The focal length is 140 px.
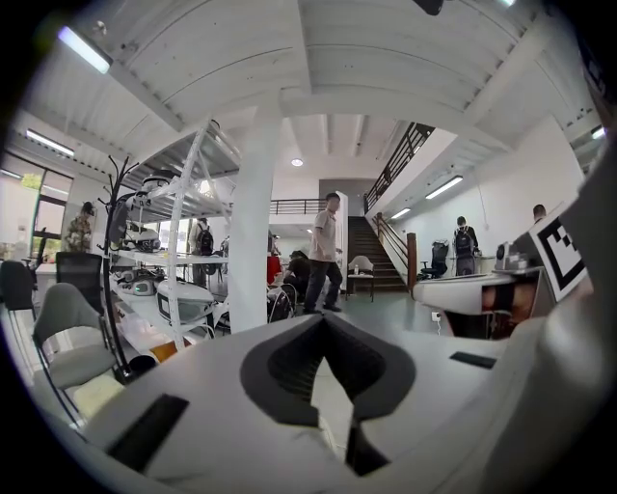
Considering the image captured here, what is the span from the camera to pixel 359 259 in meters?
2.65

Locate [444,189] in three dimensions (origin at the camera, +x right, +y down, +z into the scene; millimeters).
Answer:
(2681, -1117, 2336)

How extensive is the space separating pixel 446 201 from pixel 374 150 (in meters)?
4.32

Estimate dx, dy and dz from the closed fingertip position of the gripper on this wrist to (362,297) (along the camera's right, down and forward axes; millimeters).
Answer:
(817, 920, 2338)

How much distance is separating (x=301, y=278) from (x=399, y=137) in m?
6.41

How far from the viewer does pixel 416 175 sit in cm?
227.2

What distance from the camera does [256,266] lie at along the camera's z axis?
101.0 cm

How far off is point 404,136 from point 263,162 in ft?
11.34

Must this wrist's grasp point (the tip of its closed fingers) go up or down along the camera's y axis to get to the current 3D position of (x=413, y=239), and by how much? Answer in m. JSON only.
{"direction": "up", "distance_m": 0.125}

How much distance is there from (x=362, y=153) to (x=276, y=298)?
278.17 inches

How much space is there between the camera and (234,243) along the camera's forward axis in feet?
3.12

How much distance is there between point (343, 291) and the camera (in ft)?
8.94

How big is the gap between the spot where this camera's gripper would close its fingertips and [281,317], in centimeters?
124.6

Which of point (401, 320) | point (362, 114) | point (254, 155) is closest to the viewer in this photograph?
point (254, 155)

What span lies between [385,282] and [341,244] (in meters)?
1.38

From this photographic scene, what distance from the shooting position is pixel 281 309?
47.01 inches

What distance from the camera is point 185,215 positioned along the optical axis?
1138 millimetres

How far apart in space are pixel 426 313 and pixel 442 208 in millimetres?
2784

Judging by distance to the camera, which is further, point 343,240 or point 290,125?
point 290,125

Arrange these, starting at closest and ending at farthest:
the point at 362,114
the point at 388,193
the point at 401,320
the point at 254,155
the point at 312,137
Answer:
the point at 254,155, the point at 362,114, the point at 401,320, the point at 388,193, the point at 312,137

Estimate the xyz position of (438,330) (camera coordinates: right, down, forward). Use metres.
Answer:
(1.213, 0.867, 1.060)

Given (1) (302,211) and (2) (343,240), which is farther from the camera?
(1) (302,211)

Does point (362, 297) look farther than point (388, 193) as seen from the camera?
No

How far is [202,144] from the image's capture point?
2.428 ft

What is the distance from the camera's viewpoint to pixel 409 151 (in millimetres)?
2599

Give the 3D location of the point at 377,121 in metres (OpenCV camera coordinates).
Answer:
(2.172, -4.318, 4.017)

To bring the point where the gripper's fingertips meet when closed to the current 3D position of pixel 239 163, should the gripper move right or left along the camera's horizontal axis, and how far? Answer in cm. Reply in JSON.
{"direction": "left", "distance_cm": 65.3}
